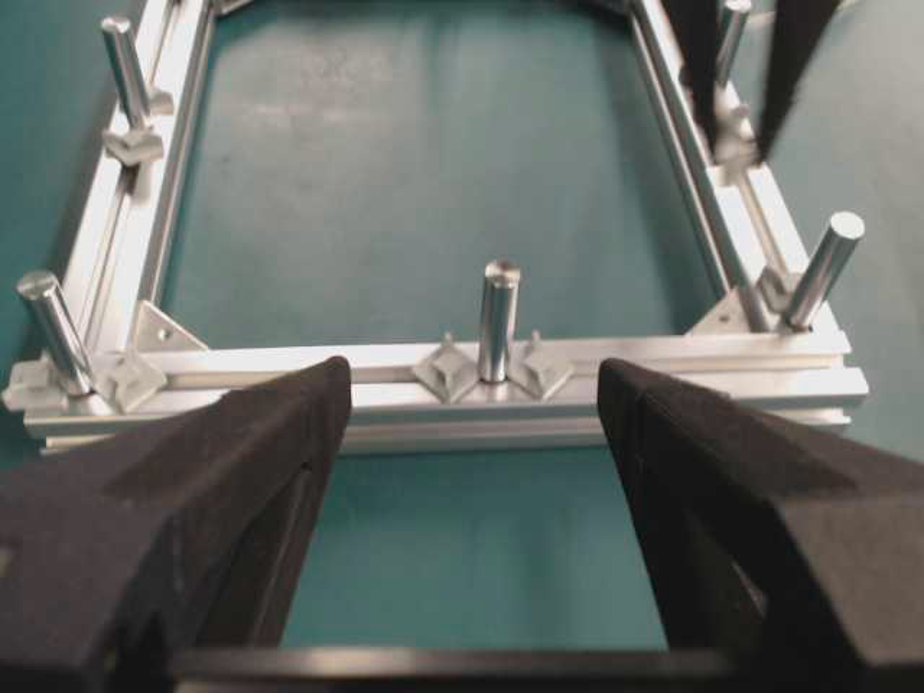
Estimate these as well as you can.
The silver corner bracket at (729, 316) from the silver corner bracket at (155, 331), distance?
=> 8.9 inches
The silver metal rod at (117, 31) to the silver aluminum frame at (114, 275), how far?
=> 4.1 inches
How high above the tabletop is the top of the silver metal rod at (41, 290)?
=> 3.3 inches
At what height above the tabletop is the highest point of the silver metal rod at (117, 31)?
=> 3.4 inches
